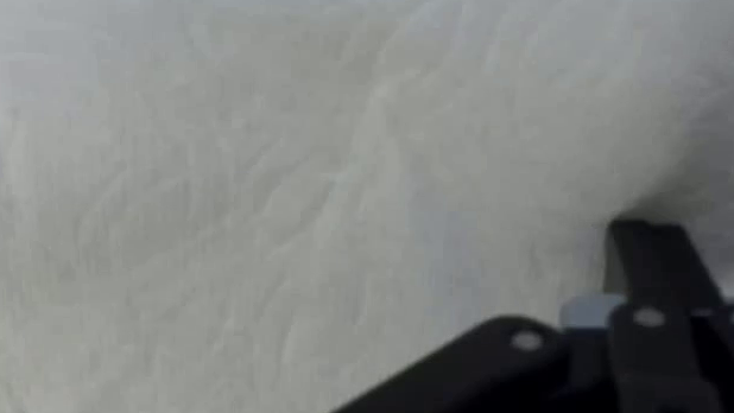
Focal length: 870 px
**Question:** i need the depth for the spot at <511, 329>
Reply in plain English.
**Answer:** Approximately 12.0 cm.

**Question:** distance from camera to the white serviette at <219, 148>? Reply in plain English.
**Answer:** About 15.8 cm from the camera.

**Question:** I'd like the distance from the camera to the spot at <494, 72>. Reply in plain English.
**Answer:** Around 15.0 cm.

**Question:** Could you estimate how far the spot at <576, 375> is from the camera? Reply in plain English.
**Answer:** 12.1 cm or so.

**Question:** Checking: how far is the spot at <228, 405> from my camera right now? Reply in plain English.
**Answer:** I'd estimate 17.7 cm.

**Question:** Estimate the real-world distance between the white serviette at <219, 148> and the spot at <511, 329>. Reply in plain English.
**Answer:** Around 6.6 cm, point to point.

